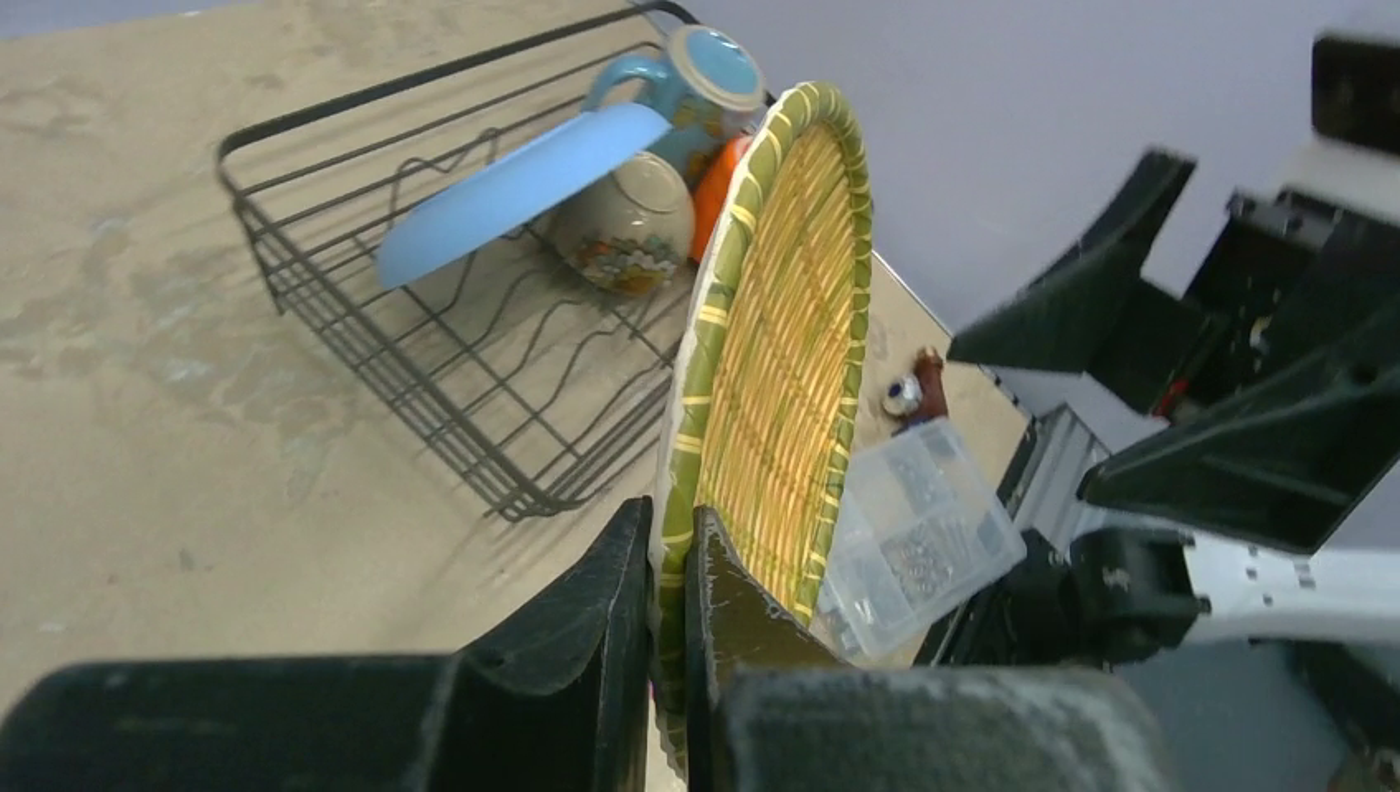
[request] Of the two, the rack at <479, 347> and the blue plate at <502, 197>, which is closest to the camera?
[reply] the blue plate
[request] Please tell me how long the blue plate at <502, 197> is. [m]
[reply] 0.175 metres
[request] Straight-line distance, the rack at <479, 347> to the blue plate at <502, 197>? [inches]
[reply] 6.2 inches
